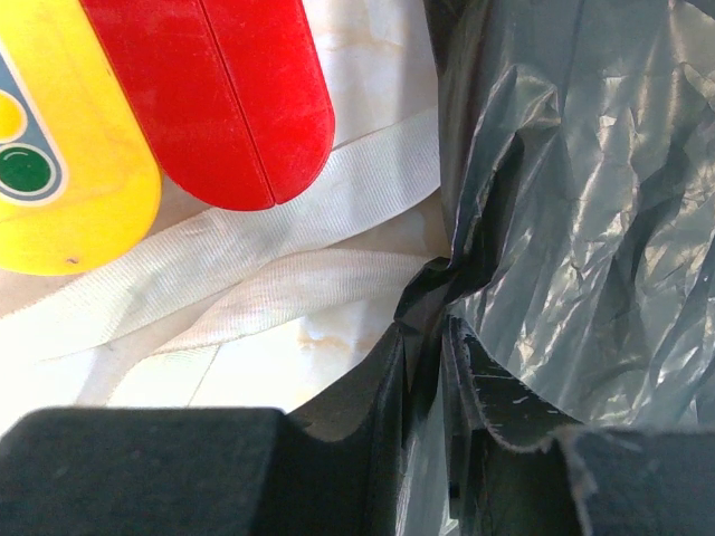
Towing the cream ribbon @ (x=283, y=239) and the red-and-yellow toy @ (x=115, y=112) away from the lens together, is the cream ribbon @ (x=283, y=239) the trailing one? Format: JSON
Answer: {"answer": "no"}
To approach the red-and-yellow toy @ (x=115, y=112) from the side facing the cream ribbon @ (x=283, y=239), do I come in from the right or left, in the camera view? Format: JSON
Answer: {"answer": "right"}
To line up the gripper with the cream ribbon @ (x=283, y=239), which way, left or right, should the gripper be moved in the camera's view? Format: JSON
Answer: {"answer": "left"}
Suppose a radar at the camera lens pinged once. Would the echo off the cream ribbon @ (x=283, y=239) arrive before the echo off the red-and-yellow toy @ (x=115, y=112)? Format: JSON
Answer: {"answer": "no"}
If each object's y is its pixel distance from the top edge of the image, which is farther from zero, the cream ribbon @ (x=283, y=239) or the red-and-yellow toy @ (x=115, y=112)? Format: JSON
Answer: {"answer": "the cream ribbon"}
